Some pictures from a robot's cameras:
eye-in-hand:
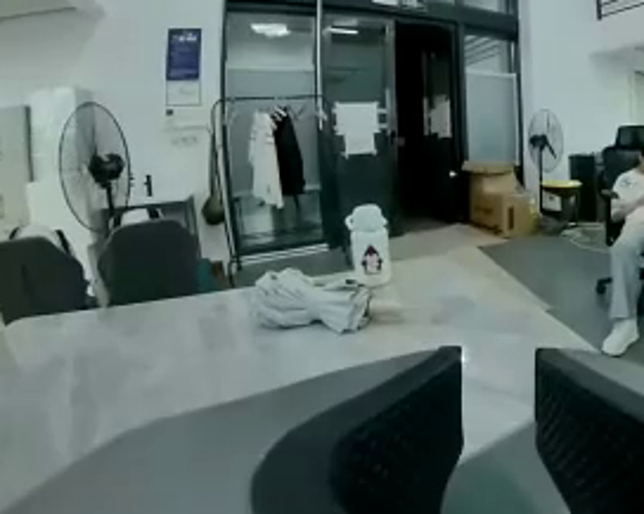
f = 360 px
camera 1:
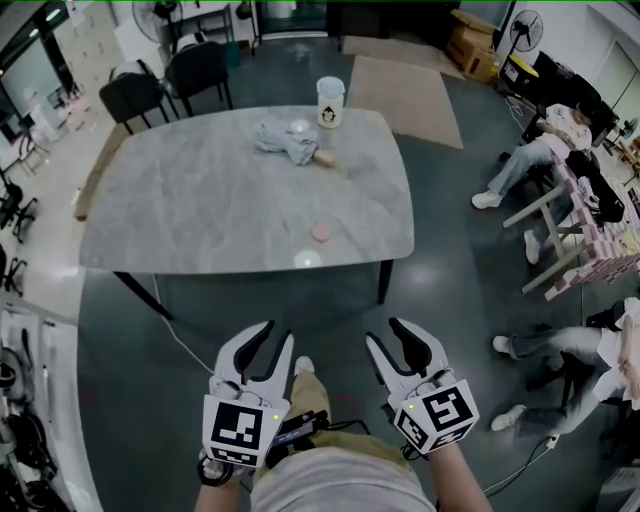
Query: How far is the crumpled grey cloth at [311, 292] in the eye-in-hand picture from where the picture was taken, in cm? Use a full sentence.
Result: The distance from the camera to the crumpled grey cloth at [311, 292] in the eye-in-hand picture is 71cm.
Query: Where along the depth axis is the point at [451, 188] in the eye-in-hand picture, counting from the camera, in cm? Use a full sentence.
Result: The distance from the camera to the point at [451, 188] in the eye-in-hand picture is 398cm.
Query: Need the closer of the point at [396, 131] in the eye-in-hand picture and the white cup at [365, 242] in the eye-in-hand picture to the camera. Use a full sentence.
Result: Of the point at [396, 131] in the eye-in-hand picture and the white cup at [365, 242] in the eye-in-hand picture, the lower depth value goes to the white cup at [365, 242] in the eye-in-hand picture.
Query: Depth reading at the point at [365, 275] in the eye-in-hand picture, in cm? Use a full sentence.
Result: Seen from the camera, the point at [365, 275] in the eye-in-hand picture lies at a depth of 85cm.
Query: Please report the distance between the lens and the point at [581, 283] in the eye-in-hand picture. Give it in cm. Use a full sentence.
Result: The depth of the point at [581, 283] in the eye-in-hand picture is 204cm.
